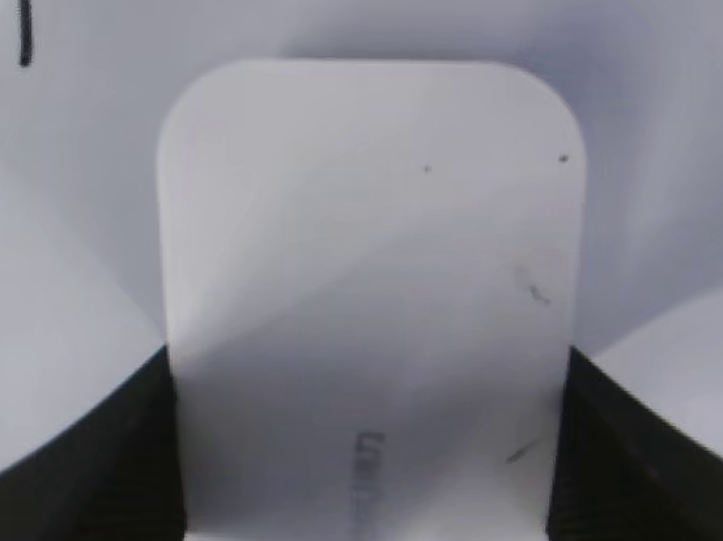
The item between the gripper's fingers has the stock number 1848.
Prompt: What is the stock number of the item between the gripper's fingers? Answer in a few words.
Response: Stock number 1848

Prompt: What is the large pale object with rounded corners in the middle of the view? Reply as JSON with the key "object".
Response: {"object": "white block"}

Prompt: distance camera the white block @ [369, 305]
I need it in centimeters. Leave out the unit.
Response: 9.7

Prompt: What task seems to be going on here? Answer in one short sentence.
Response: A gripper seems to be grasping or holding a white block with rounded corners.

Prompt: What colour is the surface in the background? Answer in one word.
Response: White

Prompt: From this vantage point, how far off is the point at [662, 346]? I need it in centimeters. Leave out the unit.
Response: 13.0

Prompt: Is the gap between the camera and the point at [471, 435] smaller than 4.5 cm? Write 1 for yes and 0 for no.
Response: 0

